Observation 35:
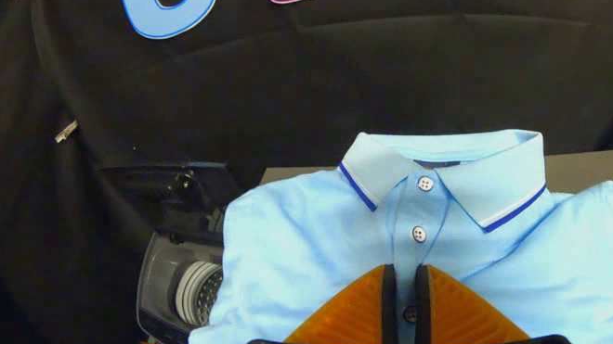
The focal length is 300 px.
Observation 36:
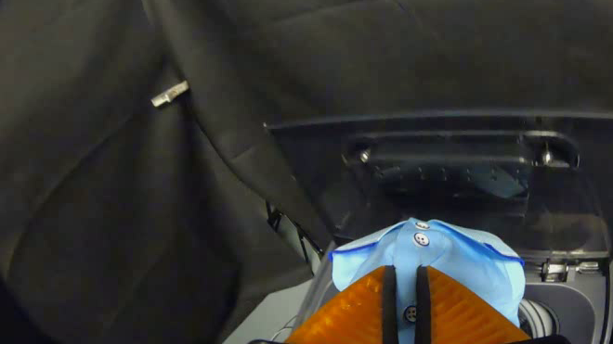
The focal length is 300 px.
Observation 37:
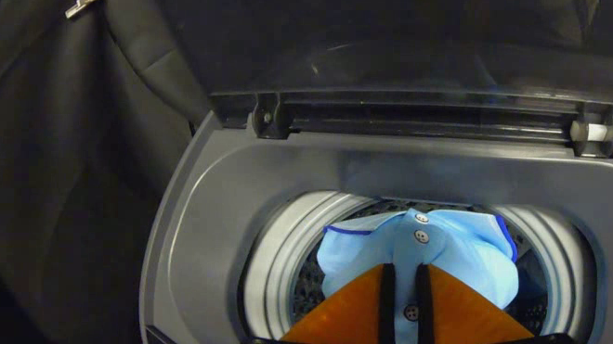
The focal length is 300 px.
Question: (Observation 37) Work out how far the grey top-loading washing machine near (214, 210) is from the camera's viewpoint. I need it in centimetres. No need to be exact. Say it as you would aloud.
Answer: Twenty-five centimetres.

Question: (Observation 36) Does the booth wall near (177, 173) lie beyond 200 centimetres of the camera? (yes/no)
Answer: No.

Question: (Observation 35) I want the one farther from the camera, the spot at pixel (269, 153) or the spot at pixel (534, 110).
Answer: The spot at pixel (269, 153).

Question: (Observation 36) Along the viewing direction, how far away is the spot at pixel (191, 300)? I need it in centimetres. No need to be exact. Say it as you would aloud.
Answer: Eighty-nine centimetres.

